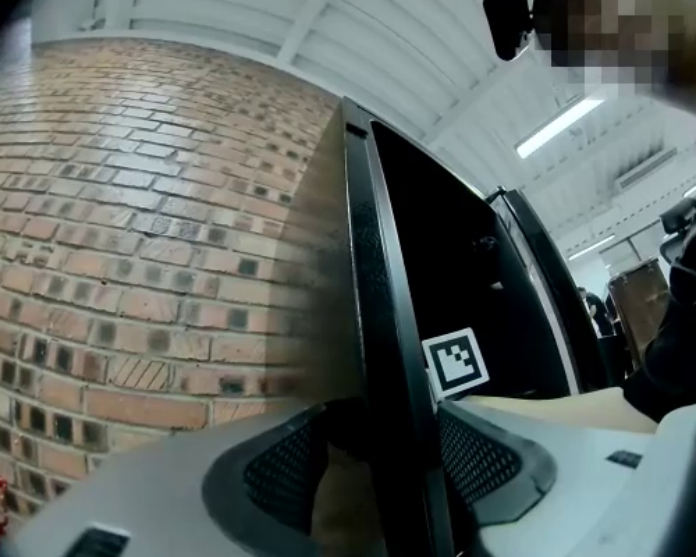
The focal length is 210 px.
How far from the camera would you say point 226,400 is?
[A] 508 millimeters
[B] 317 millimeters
B
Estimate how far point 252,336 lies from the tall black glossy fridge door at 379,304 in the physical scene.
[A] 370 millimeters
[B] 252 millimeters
A
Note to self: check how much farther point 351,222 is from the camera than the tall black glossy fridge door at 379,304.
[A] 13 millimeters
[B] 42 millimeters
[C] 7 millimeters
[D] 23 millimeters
D
